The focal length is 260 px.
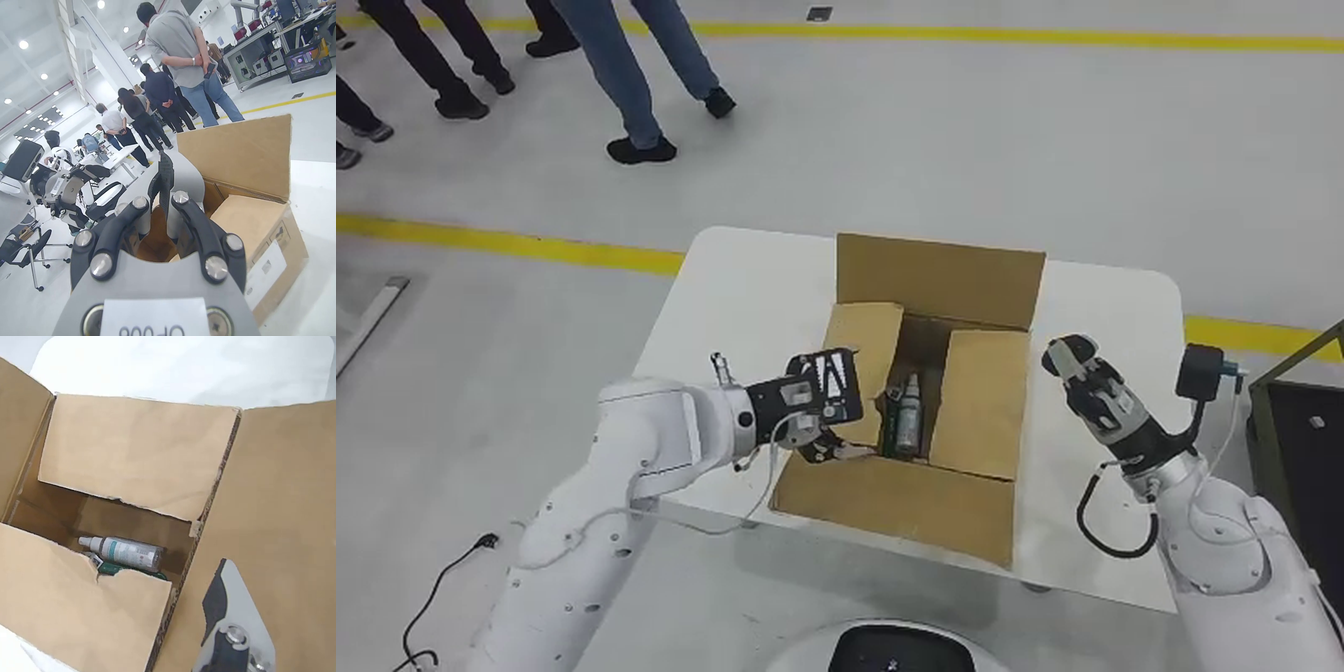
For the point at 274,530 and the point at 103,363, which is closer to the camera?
the point at 274,530

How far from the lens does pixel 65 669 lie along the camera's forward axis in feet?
1.200

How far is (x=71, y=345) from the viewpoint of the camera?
609mm

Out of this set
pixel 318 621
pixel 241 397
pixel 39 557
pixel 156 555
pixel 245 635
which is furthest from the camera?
pixel 241 397

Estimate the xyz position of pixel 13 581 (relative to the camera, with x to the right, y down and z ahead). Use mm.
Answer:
(-175, 87, 257)

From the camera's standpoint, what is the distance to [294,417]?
257 millimetres

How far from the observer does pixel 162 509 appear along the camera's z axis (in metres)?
0.293

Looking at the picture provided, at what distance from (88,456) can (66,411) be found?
0.073m

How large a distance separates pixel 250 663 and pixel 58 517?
1.234ft

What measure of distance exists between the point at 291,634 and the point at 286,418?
0.575 ft

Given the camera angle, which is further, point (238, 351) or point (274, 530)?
point (238, 351)

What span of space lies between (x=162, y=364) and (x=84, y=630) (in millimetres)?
500

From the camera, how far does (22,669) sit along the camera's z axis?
0.371 m

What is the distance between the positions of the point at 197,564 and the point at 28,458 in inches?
9.83

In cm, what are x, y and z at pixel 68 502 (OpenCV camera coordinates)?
(-16.3, -0.6, 41.7)

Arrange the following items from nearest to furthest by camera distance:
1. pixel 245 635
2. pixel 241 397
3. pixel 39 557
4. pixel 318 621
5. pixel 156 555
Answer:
pixel 245 635
pixel 318 621
pixel 39 557
pixel 156 555
pixel 241 397

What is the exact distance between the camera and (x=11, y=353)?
174.8cm

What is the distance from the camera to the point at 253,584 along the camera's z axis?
21.1 centimetres

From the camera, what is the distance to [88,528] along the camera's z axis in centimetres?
44.4

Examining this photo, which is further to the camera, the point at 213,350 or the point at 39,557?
the point at 213,350

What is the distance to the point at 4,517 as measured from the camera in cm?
29.6

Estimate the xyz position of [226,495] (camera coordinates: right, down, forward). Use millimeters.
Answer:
(50, -6, 257)
